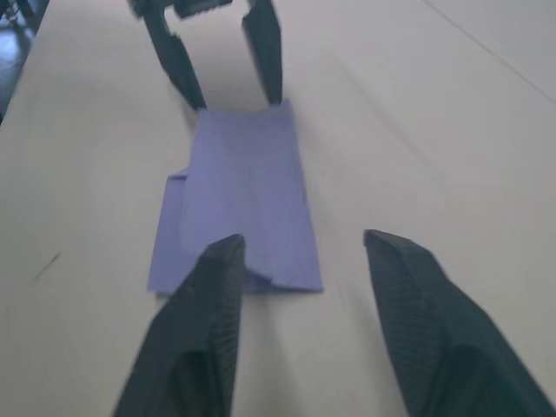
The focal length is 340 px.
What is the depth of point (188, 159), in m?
0.201
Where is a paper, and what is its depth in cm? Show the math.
Location: (244, 190)
Endpoints: (164, 200), (305, 196)
Size in the image = sqrt((305 - 164)**2 + (200 - 196)**2) = 141 px
True size ~ 7.3 cm
Distance from the camera = focal length * true size / size in the image = 340 * 7.3 / 141 = 17.6 cm
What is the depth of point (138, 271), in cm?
15.4
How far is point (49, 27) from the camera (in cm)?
29.4
